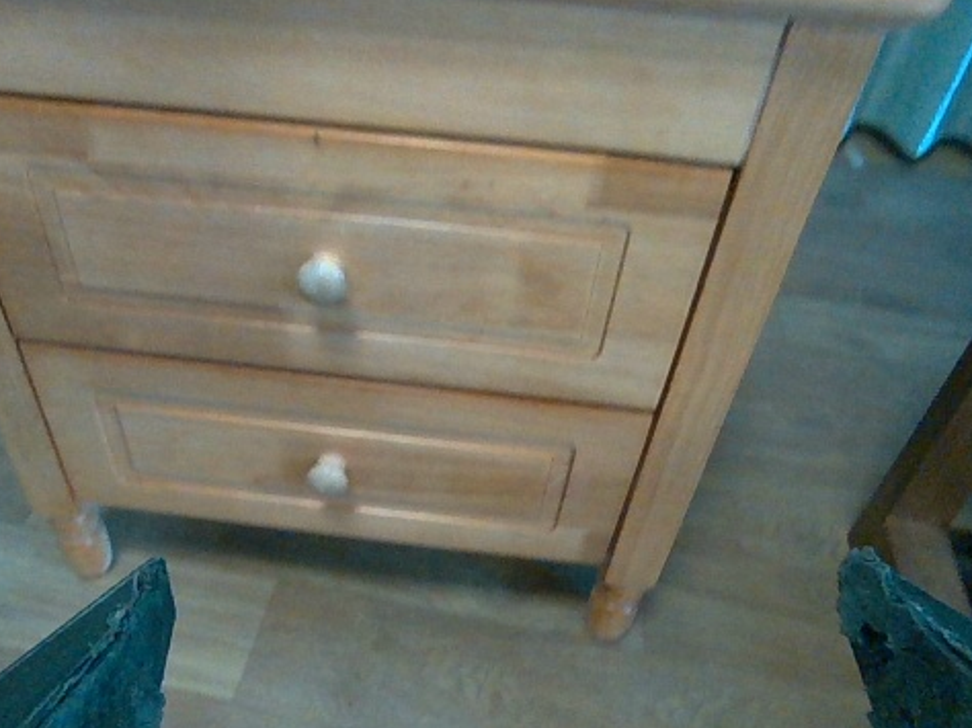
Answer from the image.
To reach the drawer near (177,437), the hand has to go left.
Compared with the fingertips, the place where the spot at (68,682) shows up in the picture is lower.
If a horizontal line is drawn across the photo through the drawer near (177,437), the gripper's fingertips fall below it.
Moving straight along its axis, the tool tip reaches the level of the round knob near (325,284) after 30 cm.
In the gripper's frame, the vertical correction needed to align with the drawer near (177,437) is 21 cm down.
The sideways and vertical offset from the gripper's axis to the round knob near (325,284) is 6 cm left and 8 cm down.
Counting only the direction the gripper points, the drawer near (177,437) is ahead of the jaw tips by 35 cm.
